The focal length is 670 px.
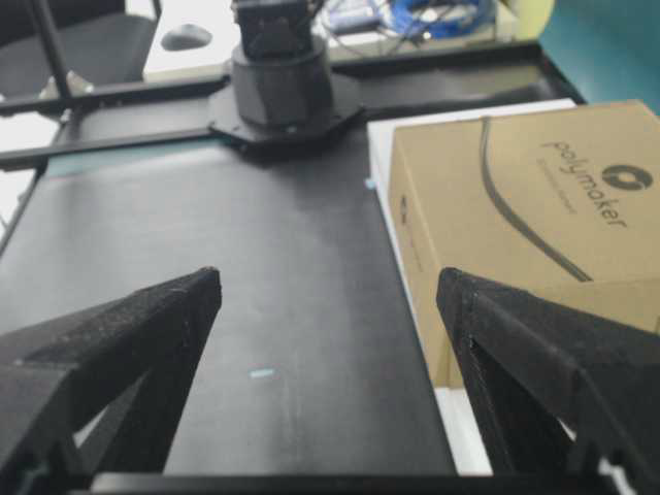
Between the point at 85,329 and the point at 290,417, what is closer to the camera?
the point at 85,329

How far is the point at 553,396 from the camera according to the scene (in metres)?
0.093

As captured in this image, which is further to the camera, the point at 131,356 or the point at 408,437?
the point at 408,437

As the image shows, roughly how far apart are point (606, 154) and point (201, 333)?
39.1cm

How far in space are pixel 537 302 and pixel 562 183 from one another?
0.341 m

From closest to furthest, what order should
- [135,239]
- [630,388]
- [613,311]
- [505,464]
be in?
[630,388] → [505,464] → [613,311] → [135,239]

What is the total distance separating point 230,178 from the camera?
0.686 metres

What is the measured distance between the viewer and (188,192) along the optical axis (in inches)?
26.53

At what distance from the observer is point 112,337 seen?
10.1cm

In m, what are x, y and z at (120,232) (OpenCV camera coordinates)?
(-0.192, -0.023, 0.625)

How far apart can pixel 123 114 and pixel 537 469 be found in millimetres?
825

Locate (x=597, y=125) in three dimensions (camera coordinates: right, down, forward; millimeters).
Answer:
(198, -96, 489)

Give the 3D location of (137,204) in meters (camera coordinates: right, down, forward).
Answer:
(-0.187, -0.052, 0.665)

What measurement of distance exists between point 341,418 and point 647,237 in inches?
8.30

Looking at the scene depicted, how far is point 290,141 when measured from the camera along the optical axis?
717mm

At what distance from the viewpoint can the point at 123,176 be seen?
715mm

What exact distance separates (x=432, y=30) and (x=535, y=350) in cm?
103.3

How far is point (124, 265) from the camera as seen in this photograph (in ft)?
1.905

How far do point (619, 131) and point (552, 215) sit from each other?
12.0cm

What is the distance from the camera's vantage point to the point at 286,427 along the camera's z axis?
42.1cm

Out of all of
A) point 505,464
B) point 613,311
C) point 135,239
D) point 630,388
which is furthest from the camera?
point 135,239

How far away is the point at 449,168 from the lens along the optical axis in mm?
463
